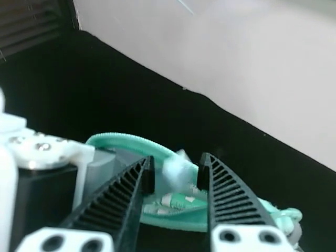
> Depth reading at pixel (291, 94)?
14.8 inches
> Depth reading at the pale wall at (237, 63)?
16.0 inches
> Depth reading at pixel (273, 41)?
13.5 inches
> Depth reading at pixel (182, 99)?
20.0 inches
> Depth reading at pixel (70, 42)?
25.7 inches
> Depth reading at pixel (219, 234)?
3.0 inches
> Of the two, pixel (64, 244) and pixel (44, 18), which one is farther back?
pixel (44, 18)
